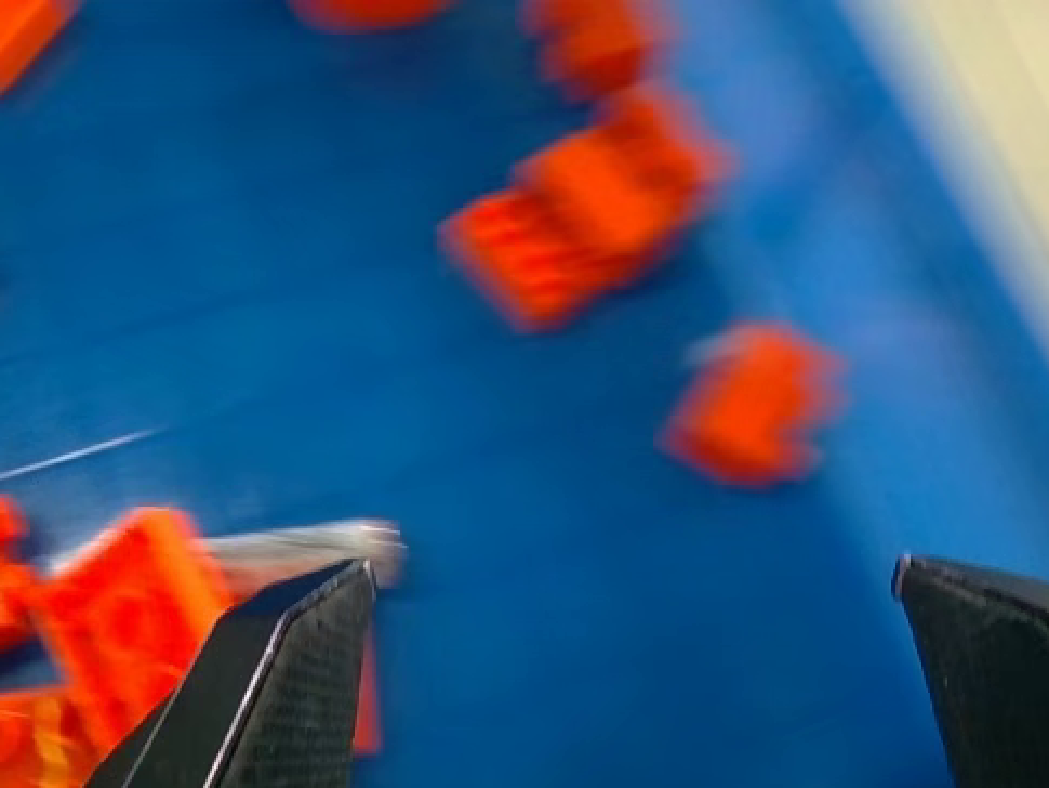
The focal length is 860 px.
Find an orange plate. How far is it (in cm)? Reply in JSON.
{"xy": [128, 615], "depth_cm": 14.6}
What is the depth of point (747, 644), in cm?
17.6
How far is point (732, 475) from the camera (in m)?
0.185
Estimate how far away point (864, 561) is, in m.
0.181
